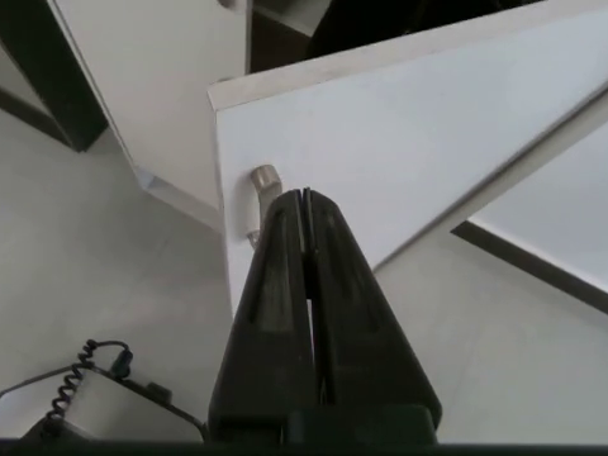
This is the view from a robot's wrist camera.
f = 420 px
Can you tell if pixel (587, 319) is more than 2000 mm away from the camera? Answer: nope
Let me know the depth of pixel (217, 356). Roughly is fine. Answer: 932 mm
Determine whether pixel (481, 345) is positioned at a distance of less than 2000 mm from the camera. Answer: yep
What is the distance between the camera and pixel (179, 413)? Roughly is fine. Answer: 813 mm
Let me know the depth of pixel (51, 293). Roughly is fine. Answer: 916 mm
How far is pixel (67, 199) from me, looking through this camera? Roughly is fine. Answer: 985 mm
Camera distance of pixel (129, 200)? Roughly is fine. Answer: 1005 mm
